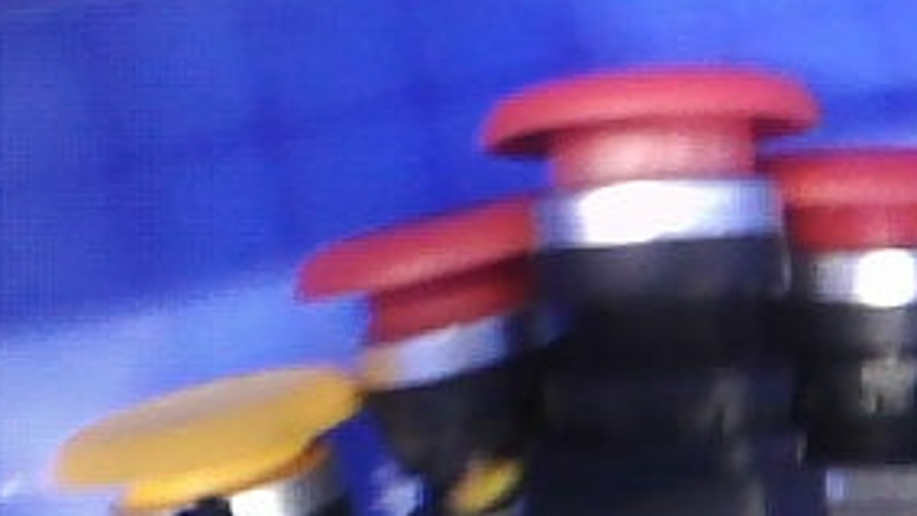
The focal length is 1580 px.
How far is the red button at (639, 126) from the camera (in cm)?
16.9
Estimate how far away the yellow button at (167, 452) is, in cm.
18.4
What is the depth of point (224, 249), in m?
0.217
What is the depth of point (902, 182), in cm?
18.5
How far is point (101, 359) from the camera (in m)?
0.215
